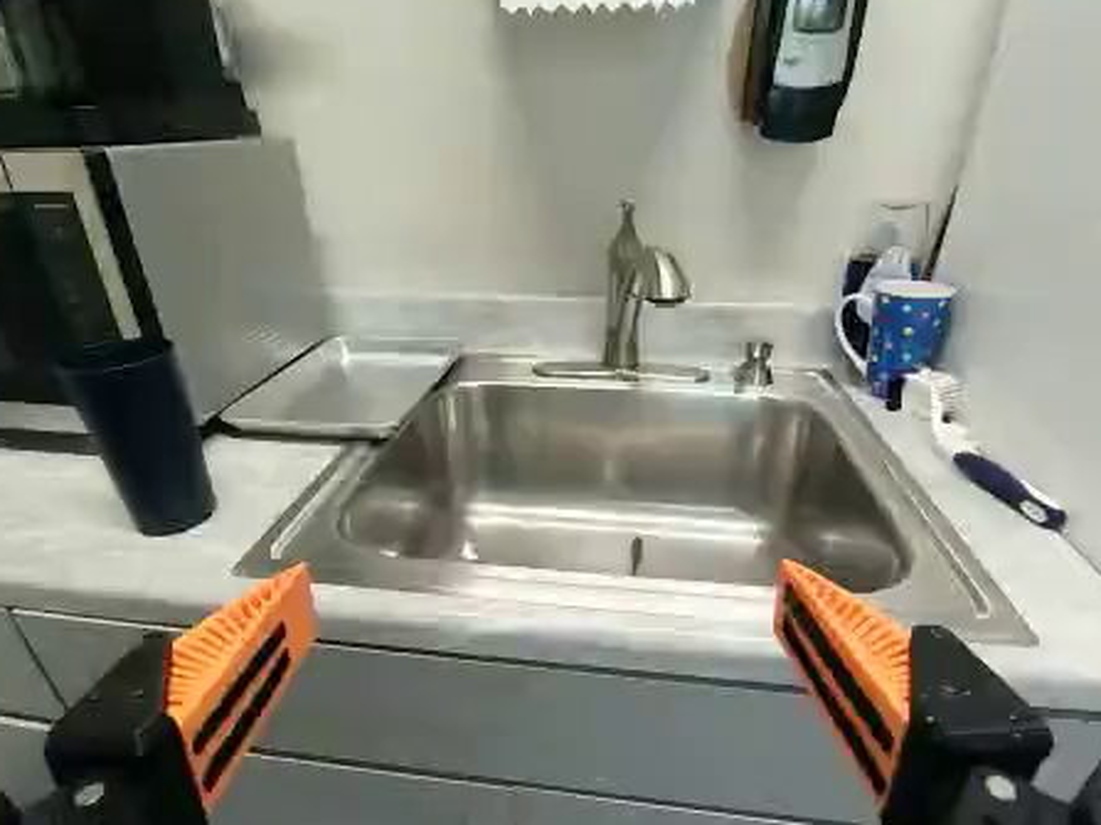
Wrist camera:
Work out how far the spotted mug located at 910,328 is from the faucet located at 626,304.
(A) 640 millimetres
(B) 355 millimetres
(B) 355 millimetres
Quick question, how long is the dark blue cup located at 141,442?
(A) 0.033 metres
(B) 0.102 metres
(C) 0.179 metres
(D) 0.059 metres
(C) 0.179 metres
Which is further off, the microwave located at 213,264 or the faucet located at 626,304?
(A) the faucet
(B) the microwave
(A) the faucet
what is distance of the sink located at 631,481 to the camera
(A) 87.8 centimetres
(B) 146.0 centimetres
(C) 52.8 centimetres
(A) 87.8 centimetres
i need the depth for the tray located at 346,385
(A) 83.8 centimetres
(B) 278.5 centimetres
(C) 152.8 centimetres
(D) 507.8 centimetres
(A) 83.8 centimetres
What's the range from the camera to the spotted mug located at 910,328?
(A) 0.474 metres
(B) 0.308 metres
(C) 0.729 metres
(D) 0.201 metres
(C) 0.729 metres
